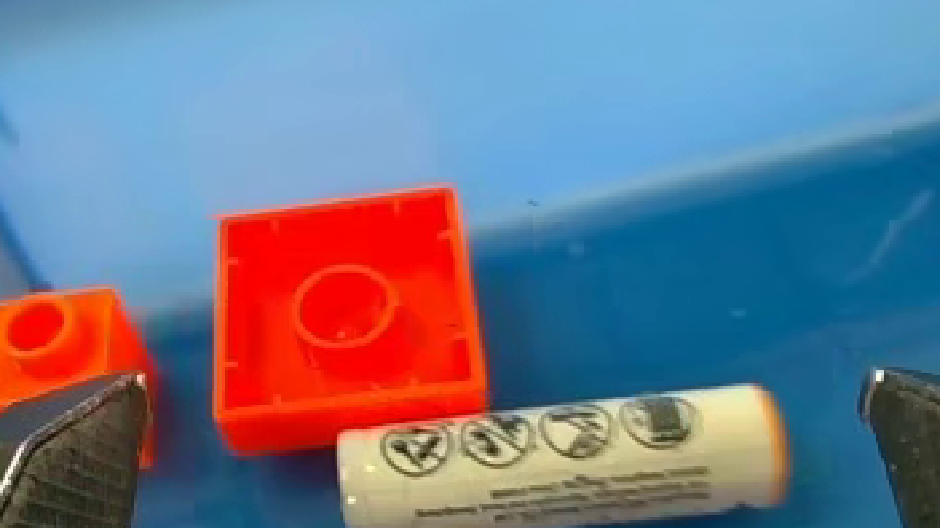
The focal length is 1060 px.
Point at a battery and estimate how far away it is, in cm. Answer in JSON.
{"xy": [692, 454], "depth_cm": 12.4}
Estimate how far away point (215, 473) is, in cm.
14.5
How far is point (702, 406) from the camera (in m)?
0.126
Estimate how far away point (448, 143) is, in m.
0.147
